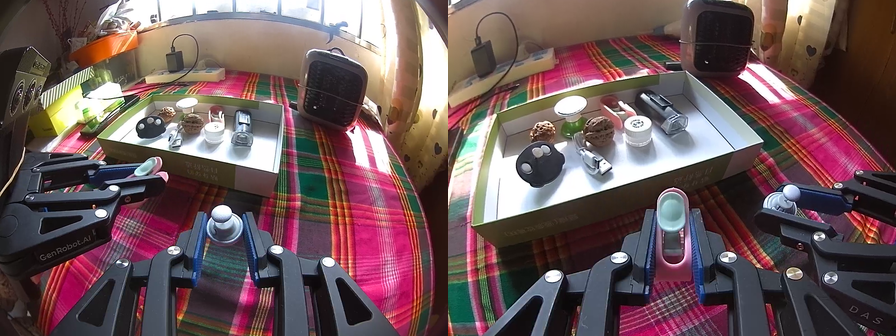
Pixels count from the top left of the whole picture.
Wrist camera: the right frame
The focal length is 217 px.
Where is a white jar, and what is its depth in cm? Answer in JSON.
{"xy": [638, 130], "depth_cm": 19.7}
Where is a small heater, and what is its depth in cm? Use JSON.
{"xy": [717, 34], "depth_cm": 27.4}
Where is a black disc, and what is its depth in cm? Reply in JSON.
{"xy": [540, 164], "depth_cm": 16.2}
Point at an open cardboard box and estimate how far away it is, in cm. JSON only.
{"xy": [616, 202], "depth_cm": 14.3}
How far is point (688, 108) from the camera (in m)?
0.26
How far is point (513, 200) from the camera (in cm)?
15.0
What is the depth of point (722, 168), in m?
0.17
